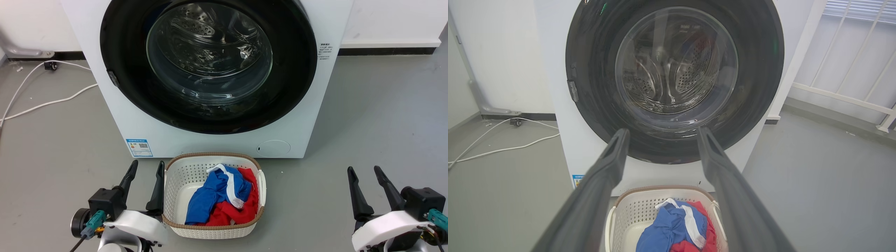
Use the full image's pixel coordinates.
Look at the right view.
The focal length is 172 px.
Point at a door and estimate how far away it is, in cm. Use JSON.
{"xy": [595, 52], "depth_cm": 35.4}
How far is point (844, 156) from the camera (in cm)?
103.4
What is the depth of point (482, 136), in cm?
86.3
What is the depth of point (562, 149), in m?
0.85
